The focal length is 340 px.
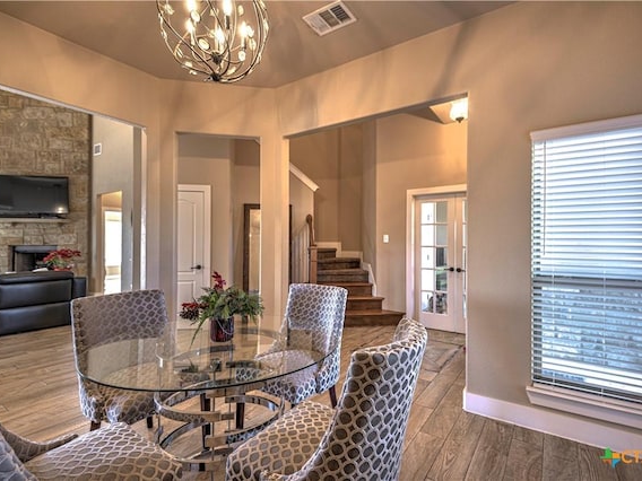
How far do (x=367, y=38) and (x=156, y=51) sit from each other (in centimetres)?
193

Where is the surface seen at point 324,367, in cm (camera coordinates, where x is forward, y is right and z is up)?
(234, 3, -87)

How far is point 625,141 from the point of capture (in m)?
2.03

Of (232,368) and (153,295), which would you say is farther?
(153,295)

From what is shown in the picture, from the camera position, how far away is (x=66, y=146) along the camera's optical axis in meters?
8.40

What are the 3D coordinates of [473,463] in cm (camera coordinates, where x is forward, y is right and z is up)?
(198, 90, -132)

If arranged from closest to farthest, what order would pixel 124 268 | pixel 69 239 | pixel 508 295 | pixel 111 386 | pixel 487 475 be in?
pixel 111 386
pixel 487 475
pixel 508 295
pixel 124 268
pixel 69 239

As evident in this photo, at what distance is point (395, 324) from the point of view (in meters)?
5.35

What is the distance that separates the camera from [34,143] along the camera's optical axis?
8224 millimetres

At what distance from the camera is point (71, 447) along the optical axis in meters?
1.38

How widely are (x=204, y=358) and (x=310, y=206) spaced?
4.92 m

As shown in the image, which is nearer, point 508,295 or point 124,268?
point 508,295

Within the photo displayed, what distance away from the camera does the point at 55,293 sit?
542 centimetres

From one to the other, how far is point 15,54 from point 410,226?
483cm

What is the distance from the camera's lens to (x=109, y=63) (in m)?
3.35

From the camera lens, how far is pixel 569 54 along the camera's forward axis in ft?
7.25

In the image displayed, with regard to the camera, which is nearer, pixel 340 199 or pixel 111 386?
pixel 111 386

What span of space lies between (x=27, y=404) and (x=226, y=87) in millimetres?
3425

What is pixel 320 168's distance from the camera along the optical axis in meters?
7.43

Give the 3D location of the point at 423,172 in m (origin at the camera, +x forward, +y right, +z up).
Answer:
(5.34, 1.63, 1.08)

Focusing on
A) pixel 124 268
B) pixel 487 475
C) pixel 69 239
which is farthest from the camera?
pixel 69 239

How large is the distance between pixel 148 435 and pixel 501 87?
347cm

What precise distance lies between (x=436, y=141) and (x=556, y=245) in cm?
333
